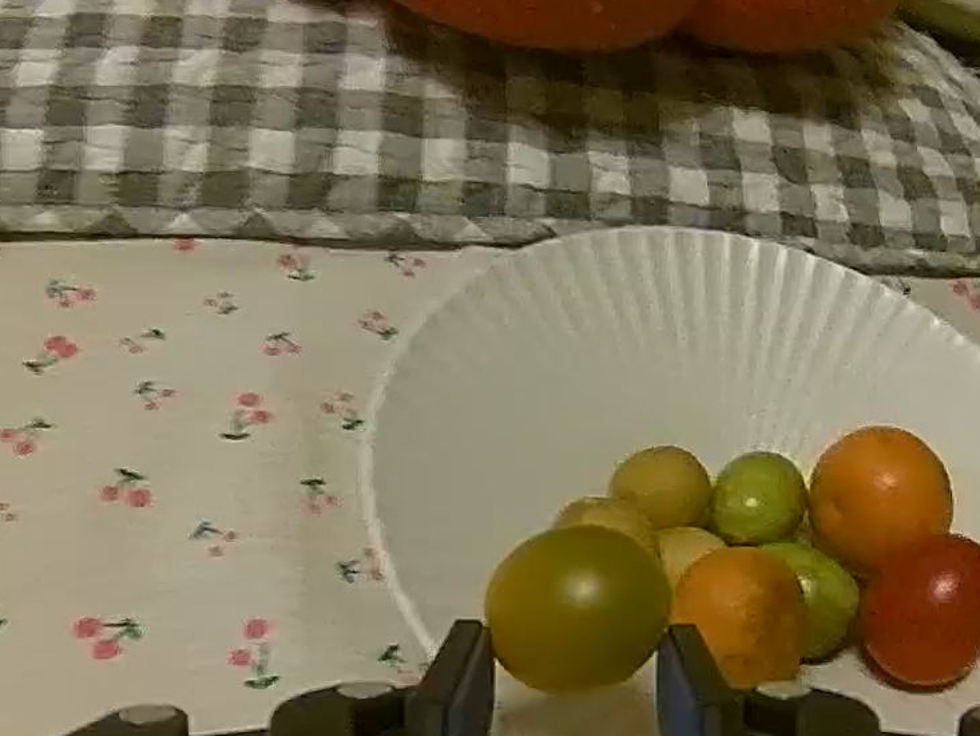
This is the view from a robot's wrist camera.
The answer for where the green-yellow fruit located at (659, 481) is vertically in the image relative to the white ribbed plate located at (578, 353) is down.
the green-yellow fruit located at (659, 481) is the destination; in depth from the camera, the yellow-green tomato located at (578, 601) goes farther
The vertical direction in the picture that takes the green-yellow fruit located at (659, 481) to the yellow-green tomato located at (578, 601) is down.
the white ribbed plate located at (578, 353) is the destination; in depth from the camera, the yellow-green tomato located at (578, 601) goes farther
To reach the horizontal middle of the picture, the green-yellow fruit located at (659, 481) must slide left.
